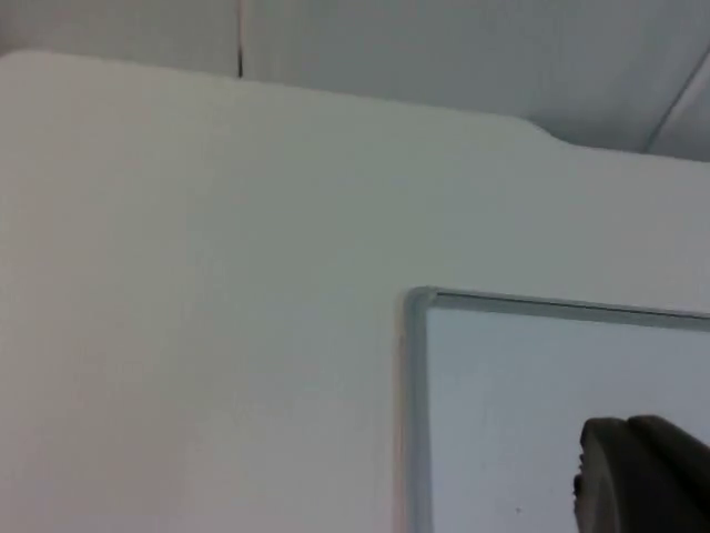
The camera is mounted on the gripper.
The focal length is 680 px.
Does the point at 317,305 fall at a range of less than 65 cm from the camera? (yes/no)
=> yes
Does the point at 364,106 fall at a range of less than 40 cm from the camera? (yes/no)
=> no
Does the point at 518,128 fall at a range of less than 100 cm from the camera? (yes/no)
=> yes
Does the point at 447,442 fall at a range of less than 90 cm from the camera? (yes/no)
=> yes
